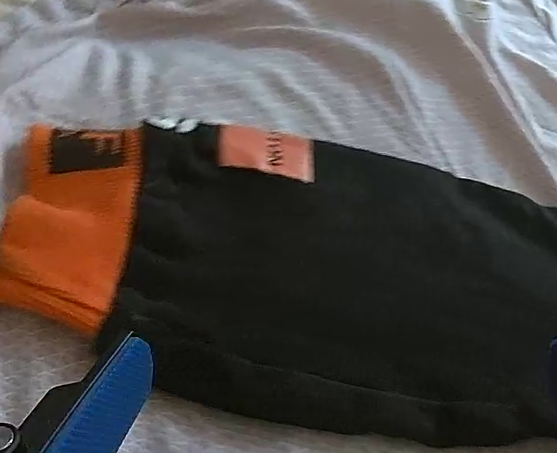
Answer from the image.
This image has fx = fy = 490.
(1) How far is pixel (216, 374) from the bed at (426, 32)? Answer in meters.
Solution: Roughly 0.240 meters in a straight line.
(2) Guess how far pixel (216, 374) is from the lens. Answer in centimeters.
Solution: Pixel (216, 374) sits about 15.5 centimeters away.
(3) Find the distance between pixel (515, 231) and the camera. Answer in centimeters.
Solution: It's roughly 22.8 centimeters from the lens.
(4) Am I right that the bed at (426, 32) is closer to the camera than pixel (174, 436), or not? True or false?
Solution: false
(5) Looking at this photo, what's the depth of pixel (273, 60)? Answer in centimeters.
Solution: Pixel (273, 60) sits about 25.3 centimeters away.
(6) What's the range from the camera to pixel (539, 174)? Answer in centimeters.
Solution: Looks like 26.2 centimeters.
